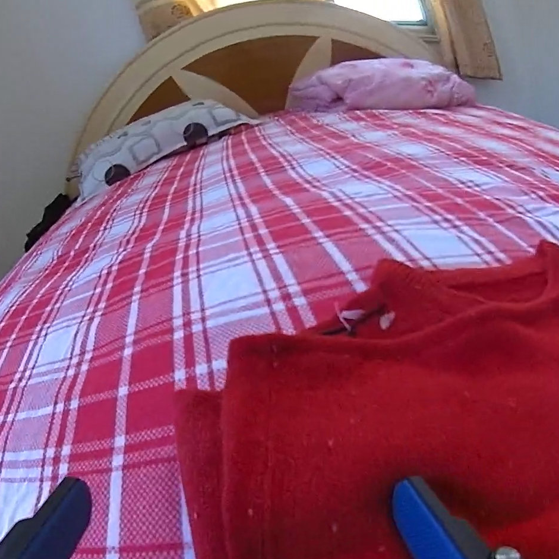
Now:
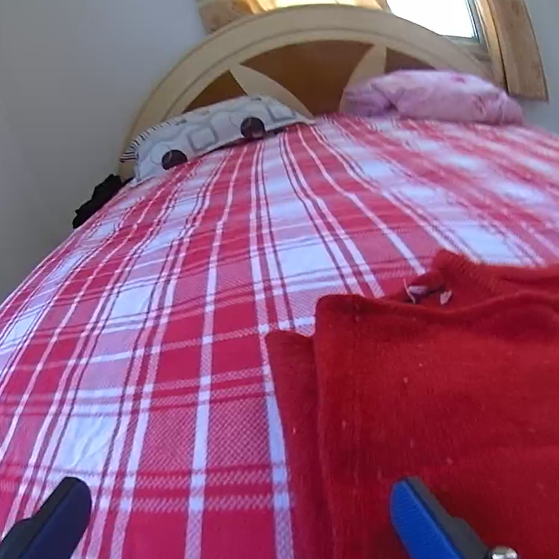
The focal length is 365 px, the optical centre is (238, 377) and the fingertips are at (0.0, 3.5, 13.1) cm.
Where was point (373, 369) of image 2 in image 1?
[291, 430]
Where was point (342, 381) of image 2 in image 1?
[252, 449]
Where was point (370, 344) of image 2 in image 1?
[289, 396]
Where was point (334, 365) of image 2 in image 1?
[243, 428]
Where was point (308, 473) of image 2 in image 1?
out of view
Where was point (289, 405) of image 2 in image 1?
[191, 481]
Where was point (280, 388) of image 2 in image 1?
[183, 459]
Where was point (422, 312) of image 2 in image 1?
[356, 345]
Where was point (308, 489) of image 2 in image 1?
out of view
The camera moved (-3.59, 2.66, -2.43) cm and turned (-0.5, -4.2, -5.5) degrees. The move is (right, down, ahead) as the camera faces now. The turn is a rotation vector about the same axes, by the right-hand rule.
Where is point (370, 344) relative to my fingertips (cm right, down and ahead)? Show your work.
In image 1: (289, 396)
Lens distortion: too large to triangulate
Depth by eye ≈ 17.0 cm
Right of the camera ≈ 6.5 cm
Down from the camera ≈ -1.6 cm
From the fingertips = (right, down, depth) − fingertips = (6.5, -1.6, 17.0) − (0.0, 3.5, 13.1) = (6.5, -5.1, 3.9) cm
Between the fingers? no
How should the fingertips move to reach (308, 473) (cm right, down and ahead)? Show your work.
In image 1: out of view, so can't triangulate
Depth by eye ≈ 14.6 cm
Right of the camera ≈ 2.9 cm
Down from the camera ≈ 4.0 cm
From the fingertips = (right, down, depth) − fingertips = (2.9, 4.0, 14.6) − (0.0, 3.5, 13.1) = (2.9, 0.5, 1.5) cm
Between the fingers? maybe
